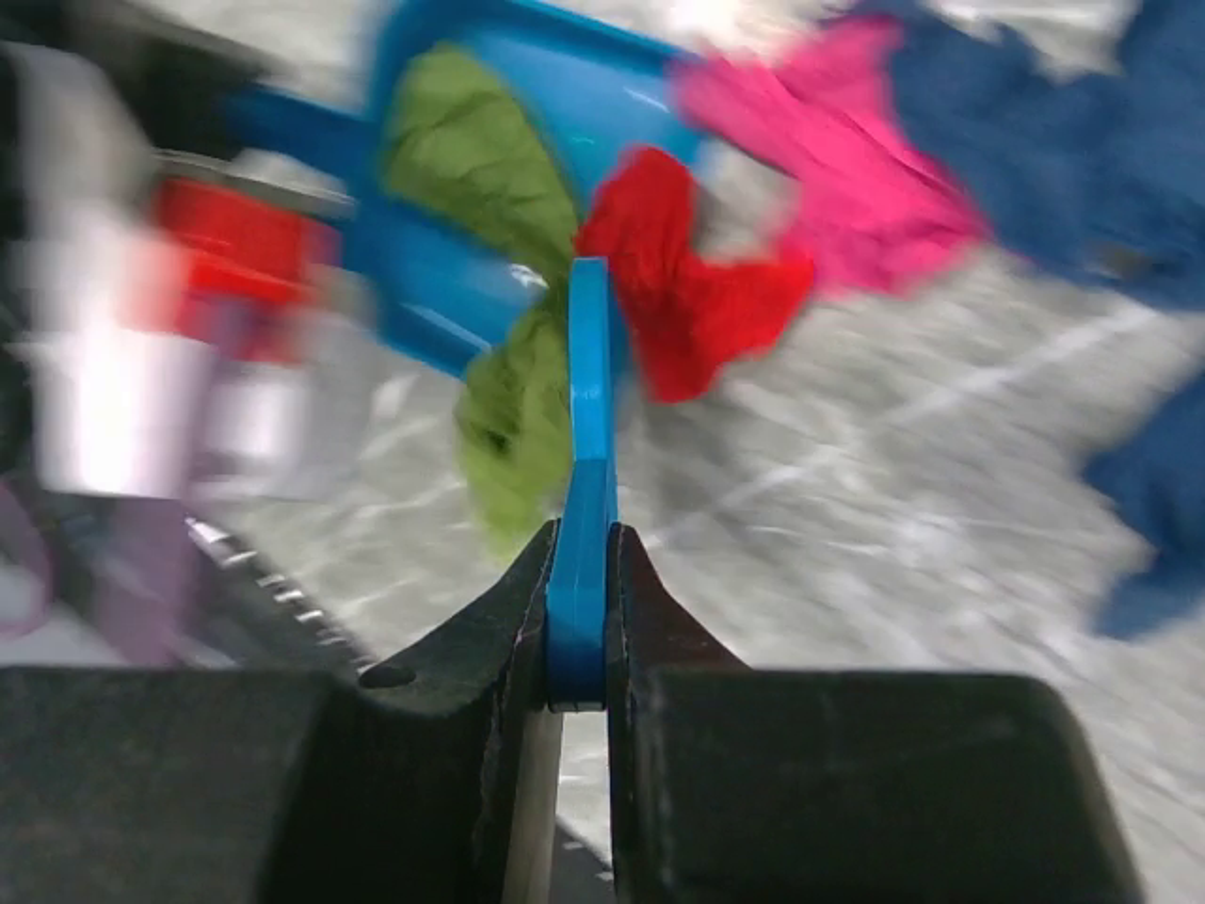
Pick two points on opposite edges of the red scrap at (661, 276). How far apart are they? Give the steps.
Physical size ≈ 7.1 cm
Edge pixels: (584, 223), (767, 350)
Apparent size = √((767 - 584)² + (350 - 223)²) = 223 px
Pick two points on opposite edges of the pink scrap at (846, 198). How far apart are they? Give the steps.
Physical size ≈ 7.7 cm
Edge pixels: (783, 54), (887, 292)
Apparent size = √((887 - 783)² + (292 - 54)²) = 260 px
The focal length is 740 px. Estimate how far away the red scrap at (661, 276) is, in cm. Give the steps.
Depth = focal length · physical size / apparent size = 740 · 7.1 / 223 = 23.6 cm
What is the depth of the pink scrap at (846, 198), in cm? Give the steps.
Depth = focal length · physical size / apparent size = 740 · 7.7 / 260 = 21.9 cm
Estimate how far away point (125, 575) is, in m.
0.372
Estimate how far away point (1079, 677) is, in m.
0.244
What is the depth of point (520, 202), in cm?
24.3
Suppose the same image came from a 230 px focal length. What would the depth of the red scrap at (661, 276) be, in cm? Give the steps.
Depth = focal length · physical size / apparent size = 230 · 7.1 / 223 = 7.3 cm
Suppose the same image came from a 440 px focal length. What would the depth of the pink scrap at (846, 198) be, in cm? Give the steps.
Depth = focal length · physical size / apparent size = 440 · 7.7 / 260 = 13.0 cm
